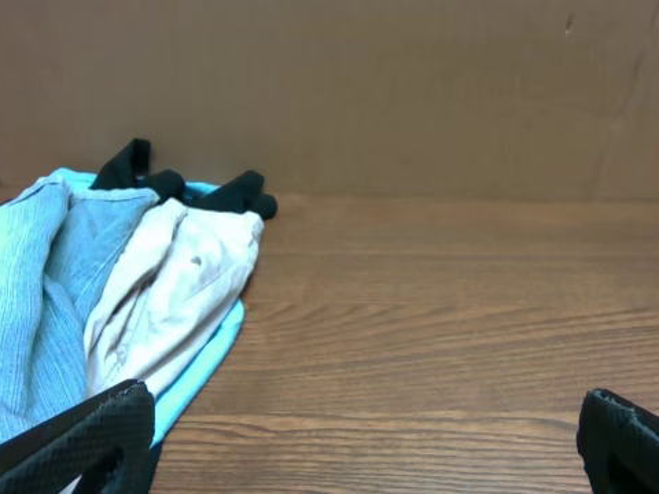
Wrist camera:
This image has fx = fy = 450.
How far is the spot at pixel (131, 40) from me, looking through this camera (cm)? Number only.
52.4
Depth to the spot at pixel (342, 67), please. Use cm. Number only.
52.8
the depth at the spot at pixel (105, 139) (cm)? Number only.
59.3
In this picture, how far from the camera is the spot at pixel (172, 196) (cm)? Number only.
55.1
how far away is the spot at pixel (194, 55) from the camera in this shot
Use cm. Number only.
53.0
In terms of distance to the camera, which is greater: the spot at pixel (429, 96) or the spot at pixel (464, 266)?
spot at pixel (429, 96)
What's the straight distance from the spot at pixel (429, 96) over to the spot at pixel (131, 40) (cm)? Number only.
35.0
